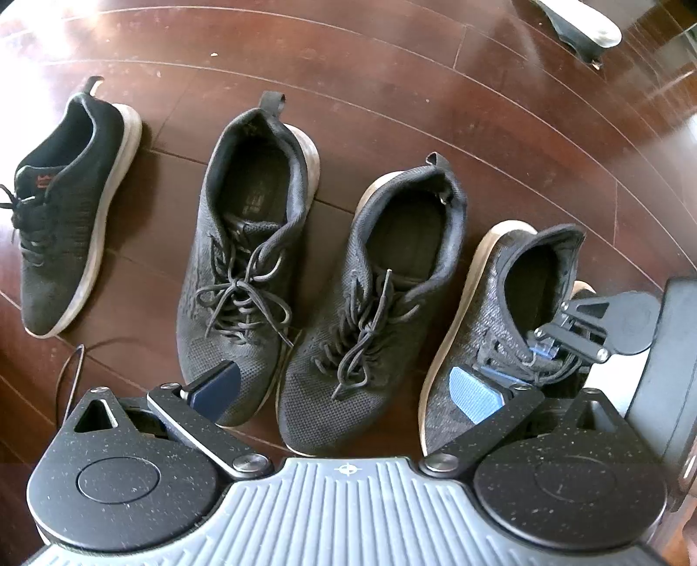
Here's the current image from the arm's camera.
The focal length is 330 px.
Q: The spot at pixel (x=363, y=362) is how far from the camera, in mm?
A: Around 252 mm
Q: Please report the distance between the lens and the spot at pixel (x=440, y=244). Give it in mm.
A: Around 251 mm
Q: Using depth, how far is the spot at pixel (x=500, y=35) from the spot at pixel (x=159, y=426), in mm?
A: Around 549 mm
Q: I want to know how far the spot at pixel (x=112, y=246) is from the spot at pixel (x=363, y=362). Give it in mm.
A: Around 276 mm
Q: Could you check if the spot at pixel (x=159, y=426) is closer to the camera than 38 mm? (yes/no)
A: No
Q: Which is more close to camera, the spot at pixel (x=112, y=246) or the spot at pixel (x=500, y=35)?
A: The spot at pixel (x=112, y=246)
